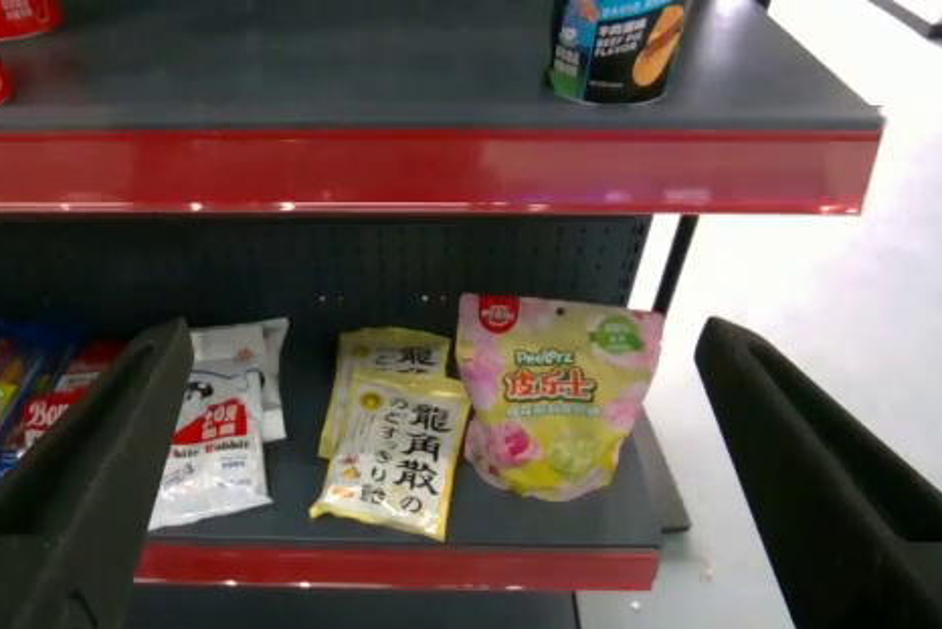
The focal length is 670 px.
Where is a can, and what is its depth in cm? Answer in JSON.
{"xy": [615, 33], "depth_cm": 30.3}
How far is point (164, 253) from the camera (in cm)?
77.5
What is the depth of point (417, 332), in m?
0.82
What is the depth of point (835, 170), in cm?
33.3
